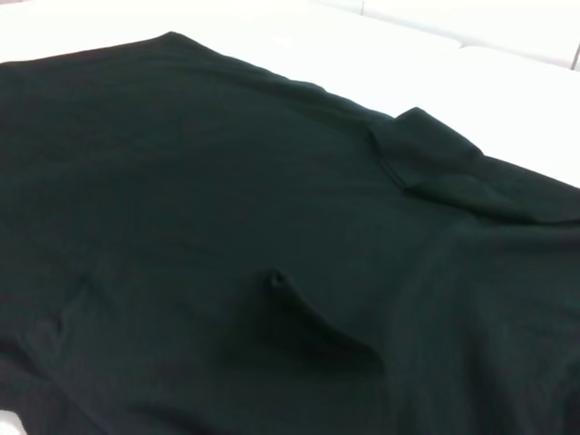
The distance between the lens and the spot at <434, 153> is 18.6 in.
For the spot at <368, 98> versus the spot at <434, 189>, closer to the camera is the spot at <434, 189>.
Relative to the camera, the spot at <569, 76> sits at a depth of 31.1 in.
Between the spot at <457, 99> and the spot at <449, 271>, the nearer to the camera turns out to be the spot at <449, 271>.
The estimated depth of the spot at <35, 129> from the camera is 19.1 in.
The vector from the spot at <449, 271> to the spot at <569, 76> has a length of 22.4 in.
